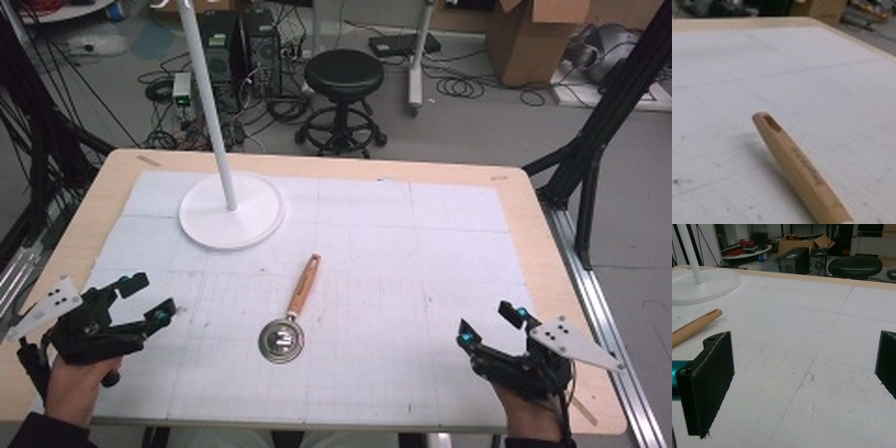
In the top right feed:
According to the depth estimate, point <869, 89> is fifty-eight centimetres from the camera.
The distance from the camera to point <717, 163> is thirty-four centimetres.
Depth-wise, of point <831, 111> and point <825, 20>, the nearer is point <831, 111>.
